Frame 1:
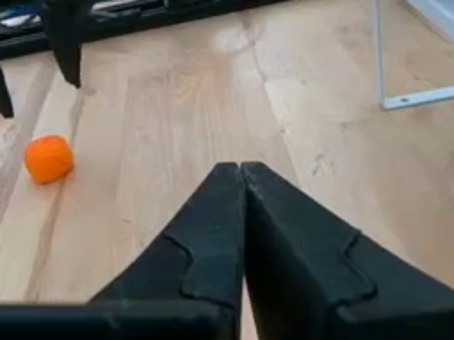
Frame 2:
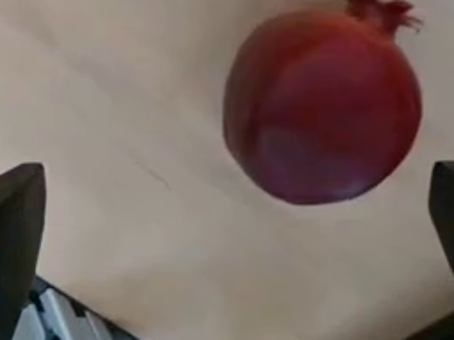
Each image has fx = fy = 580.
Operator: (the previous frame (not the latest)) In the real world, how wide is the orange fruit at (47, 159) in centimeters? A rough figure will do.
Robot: Around 4cm, I'd say.
